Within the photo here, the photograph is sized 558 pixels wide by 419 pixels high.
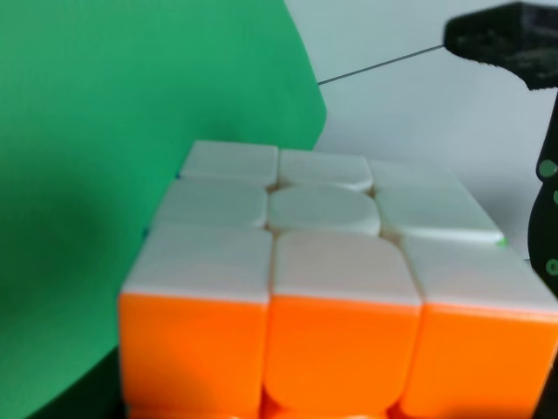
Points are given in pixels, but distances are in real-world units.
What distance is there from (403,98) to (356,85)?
0.071 meters

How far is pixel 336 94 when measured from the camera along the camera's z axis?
2.554 feet

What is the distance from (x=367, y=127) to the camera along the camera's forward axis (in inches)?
31.41

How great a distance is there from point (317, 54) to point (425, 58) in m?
0.151

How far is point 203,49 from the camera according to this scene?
49.2 centimetres

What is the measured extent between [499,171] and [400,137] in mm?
146

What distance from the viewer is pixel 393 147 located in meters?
0.803

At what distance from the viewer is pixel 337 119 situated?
2.603ft

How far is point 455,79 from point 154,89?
0.467 m

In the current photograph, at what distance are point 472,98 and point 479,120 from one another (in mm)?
34

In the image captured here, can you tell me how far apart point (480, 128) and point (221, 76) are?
0.410m

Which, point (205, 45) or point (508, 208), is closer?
point (205, 45)

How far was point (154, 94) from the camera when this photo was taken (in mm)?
422

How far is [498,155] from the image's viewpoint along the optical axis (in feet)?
2.478

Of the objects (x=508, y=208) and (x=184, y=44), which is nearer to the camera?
(x=184, y=44)

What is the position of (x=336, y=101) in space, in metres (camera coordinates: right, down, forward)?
(0.087, -0.154, 0.781)

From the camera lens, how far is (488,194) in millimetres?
782

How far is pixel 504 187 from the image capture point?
0.772 meters

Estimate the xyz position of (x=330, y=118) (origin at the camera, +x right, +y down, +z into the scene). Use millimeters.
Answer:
(79, -132, 790)

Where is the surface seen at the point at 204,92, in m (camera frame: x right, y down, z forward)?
(-0.067, -0.104, 0.483)
